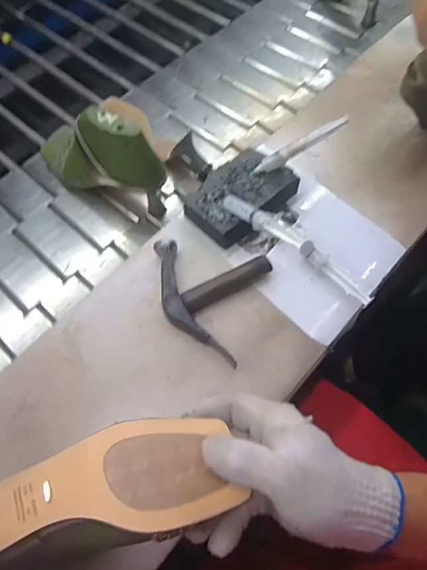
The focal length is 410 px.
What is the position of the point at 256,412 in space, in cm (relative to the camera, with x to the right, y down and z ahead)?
(3.4, 10.2, 32.5)

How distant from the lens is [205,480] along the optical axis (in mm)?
292

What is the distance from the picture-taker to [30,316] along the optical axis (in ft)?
1.782

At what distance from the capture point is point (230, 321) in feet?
1.540

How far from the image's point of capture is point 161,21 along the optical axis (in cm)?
87.7

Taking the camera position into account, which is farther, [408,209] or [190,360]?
[408,209]

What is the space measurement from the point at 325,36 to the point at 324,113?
1.056 feet

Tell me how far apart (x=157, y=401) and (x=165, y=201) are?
0.323m

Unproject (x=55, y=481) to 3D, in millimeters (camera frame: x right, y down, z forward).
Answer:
(-110, 137, 287)

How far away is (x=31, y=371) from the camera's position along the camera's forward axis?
1.465 feet

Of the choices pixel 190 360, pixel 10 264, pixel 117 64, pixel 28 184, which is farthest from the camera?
pixel 117 64

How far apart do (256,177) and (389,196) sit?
189 millimetres

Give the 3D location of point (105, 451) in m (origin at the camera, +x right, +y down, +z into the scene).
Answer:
(-0.078, 0.120, 0.296)

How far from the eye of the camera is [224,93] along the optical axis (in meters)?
0.752

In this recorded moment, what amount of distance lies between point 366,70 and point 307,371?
1.710 ft

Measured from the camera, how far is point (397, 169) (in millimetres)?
584

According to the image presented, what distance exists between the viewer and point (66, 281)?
22.37 inches

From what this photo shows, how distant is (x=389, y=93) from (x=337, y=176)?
194mm

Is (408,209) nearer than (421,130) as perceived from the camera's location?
Yes

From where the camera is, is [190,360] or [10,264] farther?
[10,264]

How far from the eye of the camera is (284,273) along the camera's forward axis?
1.612 ft

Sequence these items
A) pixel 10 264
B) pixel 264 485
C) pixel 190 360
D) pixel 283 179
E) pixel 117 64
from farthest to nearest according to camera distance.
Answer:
pixel 117 64 → pixel 10 264 → pixel 283 179 → pixel 190 360 → pixel 264 485

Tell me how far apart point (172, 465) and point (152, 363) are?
0.161 metres
